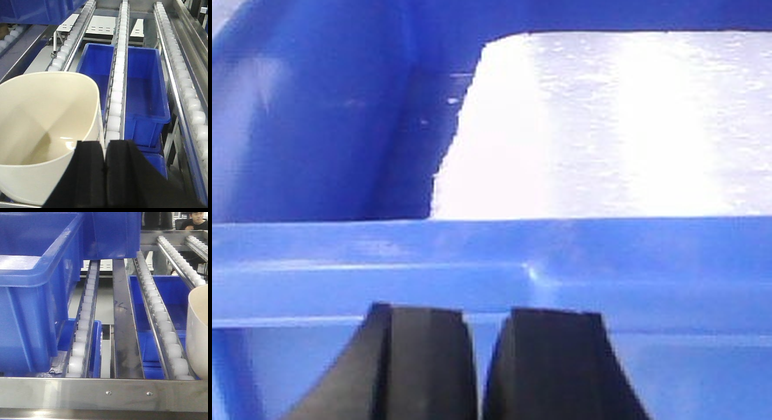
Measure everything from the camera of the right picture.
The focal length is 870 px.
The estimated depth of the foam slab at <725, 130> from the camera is 0.395 meters.
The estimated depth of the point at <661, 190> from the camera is 0.354 meters.
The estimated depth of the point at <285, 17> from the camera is 0.347 meters.
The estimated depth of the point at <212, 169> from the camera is 0.264 meters.
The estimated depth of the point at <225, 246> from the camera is 0.175 meters.
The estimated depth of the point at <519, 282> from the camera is 0.165 meters.
